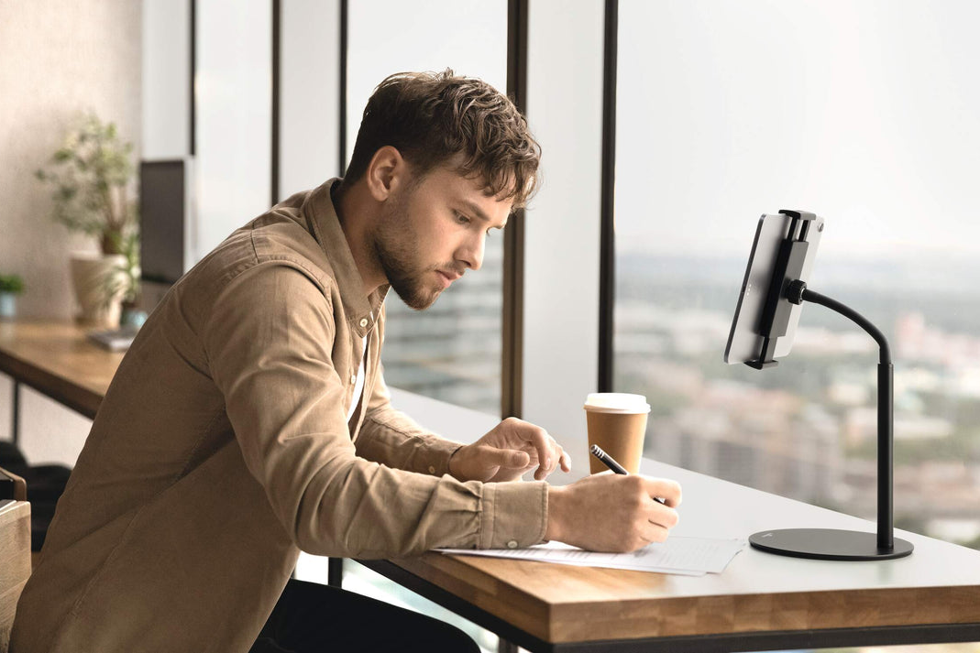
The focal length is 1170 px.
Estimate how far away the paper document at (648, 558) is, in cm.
133.9
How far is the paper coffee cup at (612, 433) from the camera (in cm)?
165.3
